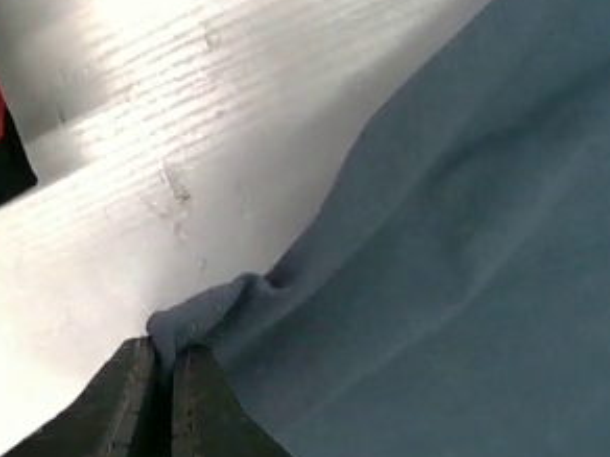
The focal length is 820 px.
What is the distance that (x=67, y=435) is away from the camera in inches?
3.71

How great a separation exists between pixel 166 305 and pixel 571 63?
0.437 feet

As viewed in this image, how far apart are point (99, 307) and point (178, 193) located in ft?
0.147

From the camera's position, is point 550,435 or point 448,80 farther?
point 550,435

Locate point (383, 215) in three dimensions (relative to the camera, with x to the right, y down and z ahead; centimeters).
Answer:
(2.1, -0.3, 22.6)

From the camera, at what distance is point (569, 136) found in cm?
22.5

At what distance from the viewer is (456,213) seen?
22.7cm

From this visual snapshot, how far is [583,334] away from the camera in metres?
0.245

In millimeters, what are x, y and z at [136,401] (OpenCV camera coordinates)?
(-23, 24, 109)

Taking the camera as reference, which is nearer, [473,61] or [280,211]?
[473,61]

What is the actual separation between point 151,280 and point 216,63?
0.225 ft

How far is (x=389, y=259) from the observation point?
9.00 inches

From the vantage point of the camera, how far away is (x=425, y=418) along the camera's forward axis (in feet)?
0.809

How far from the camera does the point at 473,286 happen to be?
0.755 ft

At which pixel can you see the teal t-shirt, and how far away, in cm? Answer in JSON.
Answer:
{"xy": [581, 170], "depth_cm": 22.9}

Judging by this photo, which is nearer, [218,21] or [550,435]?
[218,21]

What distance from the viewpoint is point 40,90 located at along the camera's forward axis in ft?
0.776
